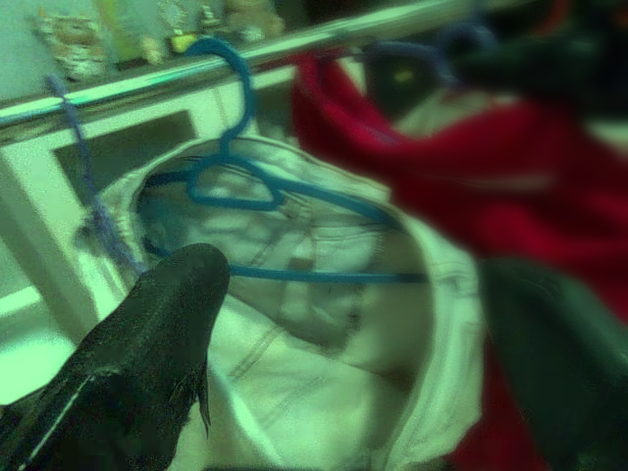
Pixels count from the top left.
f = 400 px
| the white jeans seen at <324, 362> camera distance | 11.9 inches |
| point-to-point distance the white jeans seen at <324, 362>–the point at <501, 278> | 9.1 inches |
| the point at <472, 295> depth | 9.4 inches |
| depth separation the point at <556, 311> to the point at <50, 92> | 5.5 inches |
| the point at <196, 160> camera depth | 11.2 inches |
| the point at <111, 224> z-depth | 9.2 inches |
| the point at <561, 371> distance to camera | 2.8 inches |
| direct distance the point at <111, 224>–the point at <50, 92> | 3.0 inches |
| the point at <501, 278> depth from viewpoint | 3.5 inches |
